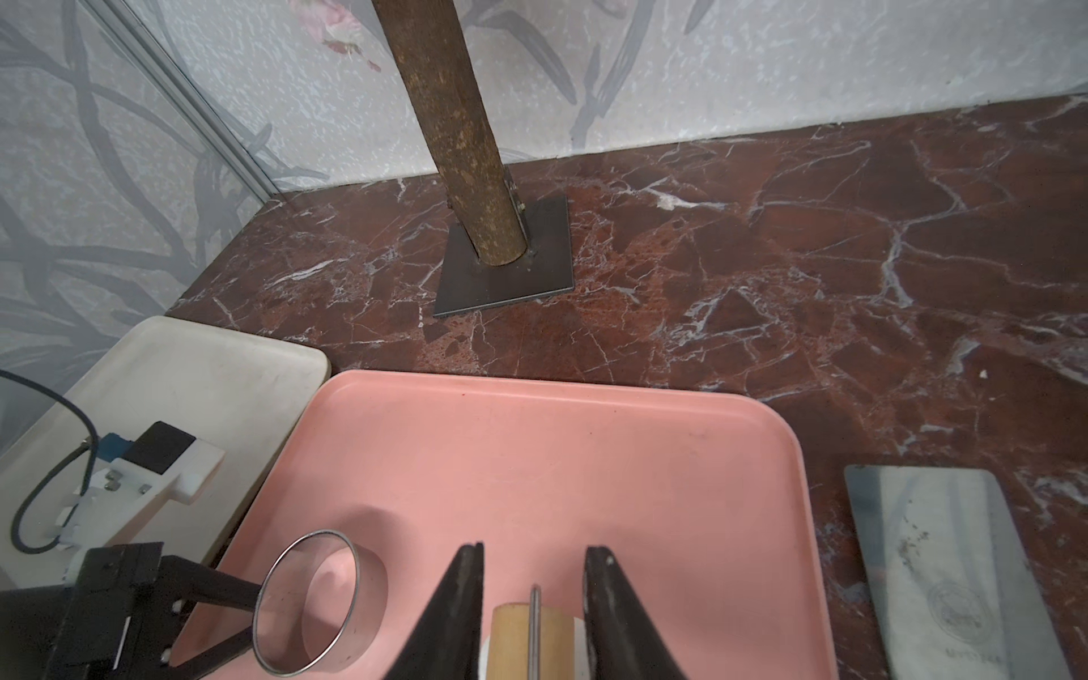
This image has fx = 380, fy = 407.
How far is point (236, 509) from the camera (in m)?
0.305
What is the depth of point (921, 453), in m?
0.217
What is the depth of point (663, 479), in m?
0.242
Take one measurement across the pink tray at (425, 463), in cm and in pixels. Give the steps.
True size ≈ 38.5 cm
Edge pixels: (242, 523), (811, 526)
Size in pixels = √((811 − 242)² + (526 − 523)²) = 569 px
